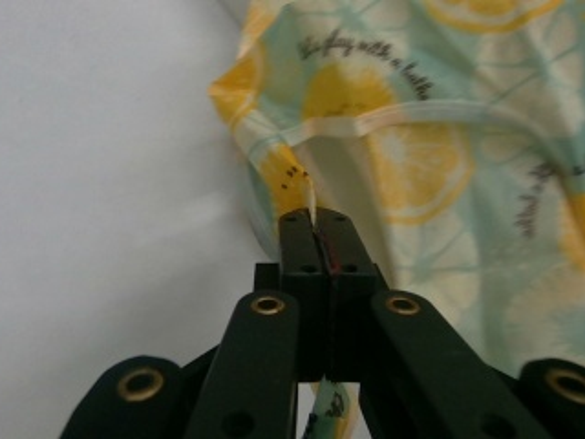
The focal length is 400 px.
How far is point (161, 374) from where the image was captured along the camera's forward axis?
0.190ft

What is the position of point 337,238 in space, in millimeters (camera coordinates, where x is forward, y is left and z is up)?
(94, -10, -4)

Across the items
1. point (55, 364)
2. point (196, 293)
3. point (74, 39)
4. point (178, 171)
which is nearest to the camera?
point (55, 364)

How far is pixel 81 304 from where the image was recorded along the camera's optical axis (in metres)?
0.137

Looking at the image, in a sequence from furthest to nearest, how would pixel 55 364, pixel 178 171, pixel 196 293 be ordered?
pixel 178 171
pixel 196 293
pixel 55 364

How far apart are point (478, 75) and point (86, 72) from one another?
0.182m

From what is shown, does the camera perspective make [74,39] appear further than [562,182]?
Yes

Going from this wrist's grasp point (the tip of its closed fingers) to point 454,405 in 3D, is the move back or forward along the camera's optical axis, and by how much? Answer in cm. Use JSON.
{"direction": "back", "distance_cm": 6.3}

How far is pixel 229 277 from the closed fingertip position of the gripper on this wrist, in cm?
5.4

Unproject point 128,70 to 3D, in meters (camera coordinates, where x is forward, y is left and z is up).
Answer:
(0.203, 0.086, 0.078)

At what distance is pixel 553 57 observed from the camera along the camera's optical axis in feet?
0.513

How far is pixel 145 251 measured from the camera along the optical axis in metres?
0.154

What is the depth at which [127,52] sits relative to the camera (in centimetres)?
21.0

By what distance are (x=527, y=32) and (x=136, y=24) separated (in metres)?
0.197

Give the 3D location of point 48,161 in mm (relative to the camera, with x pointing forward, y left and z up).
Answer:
(164, 105, 25)

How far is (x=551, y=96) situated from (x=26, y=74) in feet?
0.755

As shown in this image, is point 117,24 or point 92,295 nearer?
point 92,295

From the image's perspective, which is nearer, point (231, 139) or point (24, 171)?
point (24, 171)

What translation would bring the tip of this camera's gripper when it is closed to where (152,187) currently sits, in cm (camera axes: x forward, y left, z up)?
(5.6, 6.5, 2.2)

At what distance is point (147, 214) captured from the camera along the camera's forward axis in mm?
162

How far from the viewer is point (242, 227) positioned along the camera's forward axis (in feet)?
0.558

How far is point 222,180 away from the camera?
18.0 centimetres

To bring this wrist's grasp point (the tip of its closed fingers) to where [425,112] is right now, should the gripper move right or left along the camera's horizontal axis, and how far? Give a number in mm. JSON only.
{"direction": "right", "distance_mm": 47}

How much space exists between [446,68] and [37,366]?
18.2 cm

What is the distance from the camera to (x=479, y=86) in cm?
15.8

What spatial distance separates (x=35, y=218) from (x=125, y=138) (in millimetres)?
53
